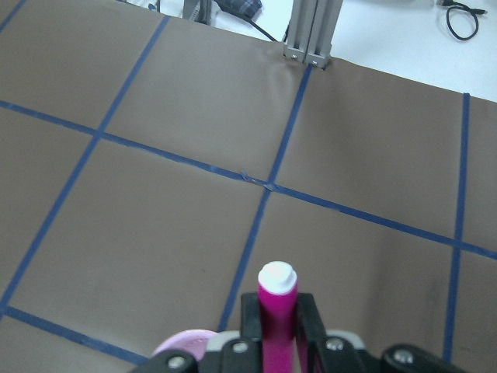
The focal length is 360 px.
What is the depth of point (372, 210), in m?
0.470
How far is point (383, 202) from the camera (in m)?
0.476
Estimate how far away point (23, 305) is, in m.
0.410
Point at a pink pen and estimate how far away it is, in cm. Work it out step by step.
Pixel: (276, 275)
Opposite edges: (261, 317), (293, 317)
Apparent span = 293 - 261 = 32 px
Actual span: about 1.2 cm
Distance = focal length * actual span / apparent span = 360 * 1.2 / 32 = 13.5 cm
